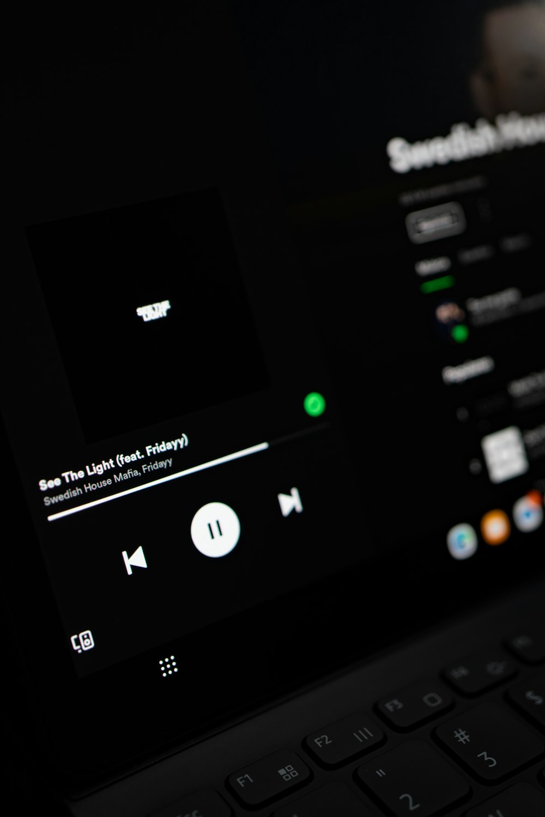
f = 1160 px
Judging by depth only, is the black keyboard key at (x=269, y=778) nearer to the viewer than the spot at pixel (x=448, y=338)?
Yep.
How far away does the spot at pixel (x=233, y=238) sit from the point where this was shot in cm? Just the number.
22.5
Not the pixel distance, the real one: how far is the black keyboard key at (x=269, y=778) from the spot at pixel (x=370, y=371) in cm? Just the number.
8.2
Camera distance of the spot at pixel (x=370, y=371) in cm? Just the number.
23.7
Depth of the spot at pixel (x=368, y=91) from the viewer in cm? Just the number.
23.9
